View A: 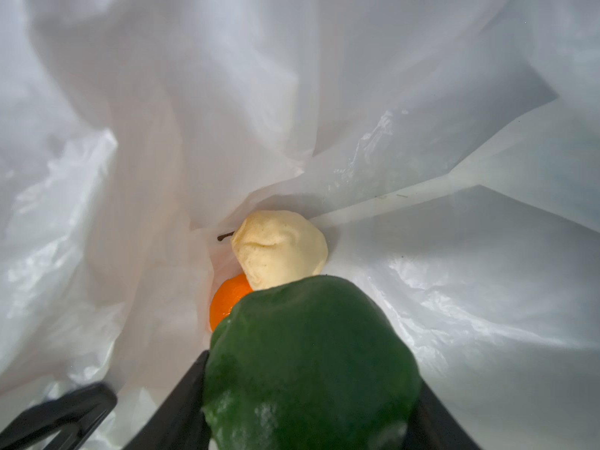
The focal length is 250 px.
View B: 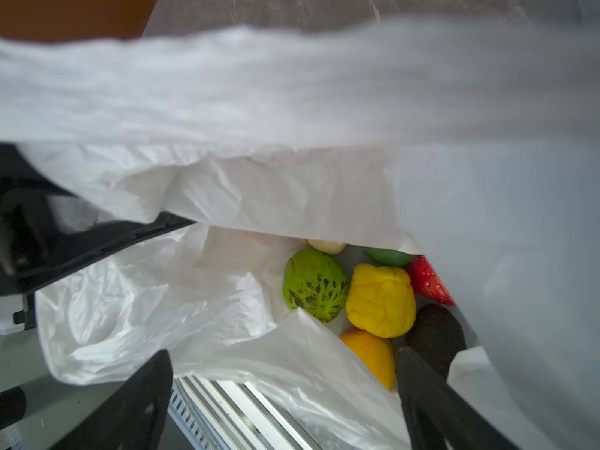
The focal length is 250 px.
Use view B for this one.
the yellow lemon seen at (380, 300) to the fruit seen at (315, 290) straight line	62 millimeters
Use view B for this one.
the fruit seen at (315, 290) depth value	242 millimeters
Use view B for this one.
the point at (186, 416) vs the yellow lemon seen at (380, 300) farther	the point at (186, 416)
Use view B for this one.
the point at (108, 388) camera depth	429 millimeters
